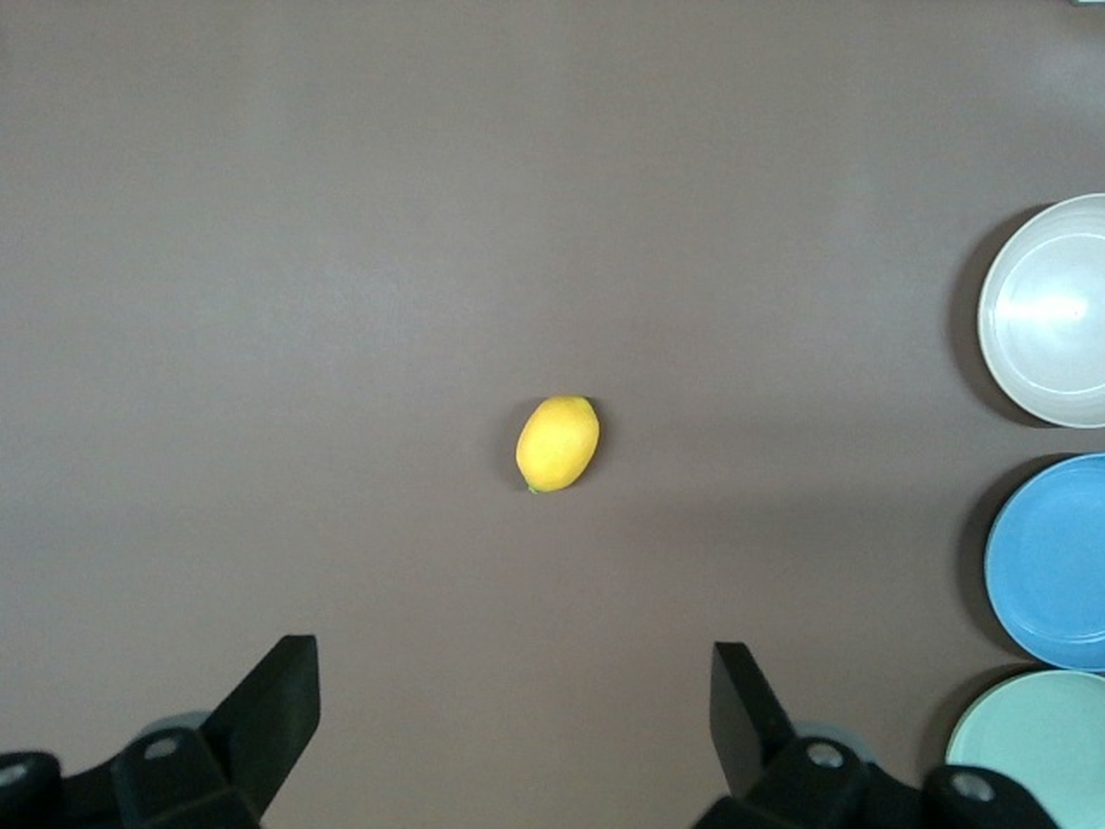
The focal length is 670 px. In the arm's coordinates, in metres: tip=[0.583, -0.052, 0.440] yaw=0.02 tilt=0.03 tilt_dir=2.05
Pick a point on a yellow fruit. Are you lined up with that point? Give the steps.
Yellow fruit: pixel (558, 441)
Going straight down, the gripper lands at: (553, 469)
Error right in the picture ≈ 0.005 m
Error up in the picture ≈ 0.024 m
Picture right, in the arm's axes = (cos(yaw), sin(yaw)) = (cos(0.02), sin(0.02)) = (1.000, 0.020)
Picture up, in the arm's axes = (-sin(yaw), cos(yaw)) = (-0.020, 1.000)
Move = error right × picture right + error up × picture up = 0.005 × (1.000, 0.020) + 0.024 × (-0.020, 1.000) = (0.005, 0.024) m
Goal = tip + move = (0.583, -0.052) + (0.005, 0.024) = (0.588, -0.028) m
Distance to move = √(0.005² + 0.024²) = 0.025 m
Lined up (within 0.02 m)? 0.025 ≥ 0.02, so no
